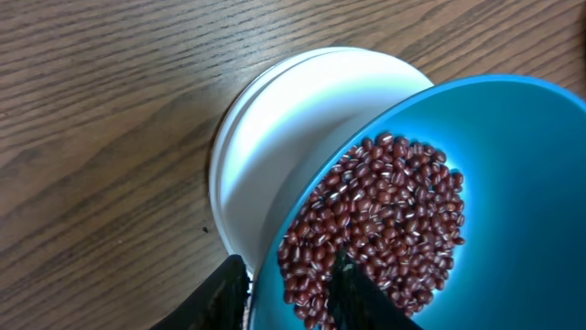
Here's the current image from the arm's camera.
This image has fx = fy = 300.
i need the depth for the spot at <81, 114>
0.153 m.
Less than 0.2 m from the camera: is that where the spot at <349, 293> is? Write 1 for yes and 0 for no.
1
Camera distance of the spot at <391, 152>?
0.150 m.
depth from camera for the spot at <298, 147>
0.140 m.
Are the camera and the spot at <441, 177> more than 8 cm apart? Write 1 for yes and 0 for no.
1
